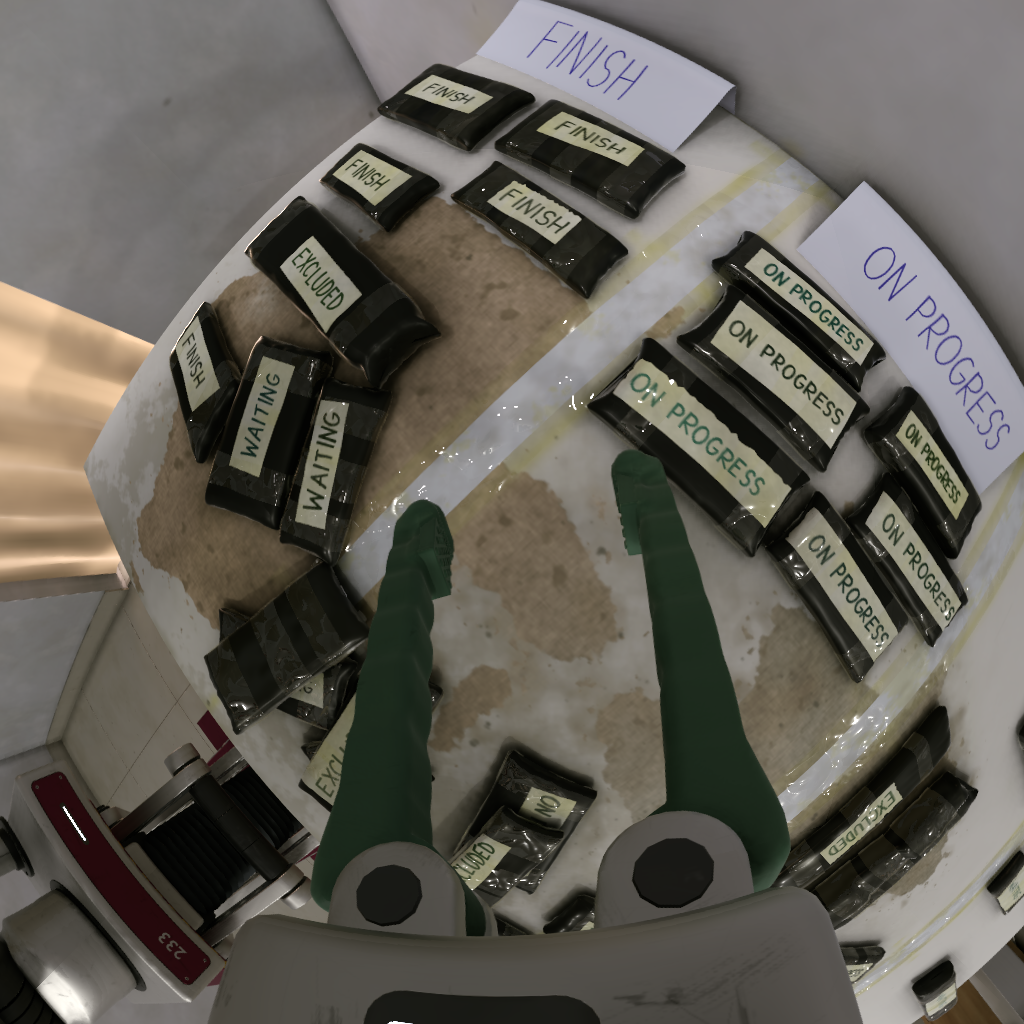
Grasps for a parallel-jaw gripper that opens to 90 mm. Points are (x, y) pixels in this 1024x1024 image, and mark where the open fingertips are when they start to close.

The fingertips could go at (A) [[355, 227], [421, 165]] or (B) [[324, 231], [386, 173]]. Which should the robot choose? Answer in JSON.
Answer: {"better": "A", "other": "finger_hits_object"}

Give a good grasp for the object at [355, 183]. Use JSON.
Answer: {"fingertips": [[349, 217], [425, 167]]}

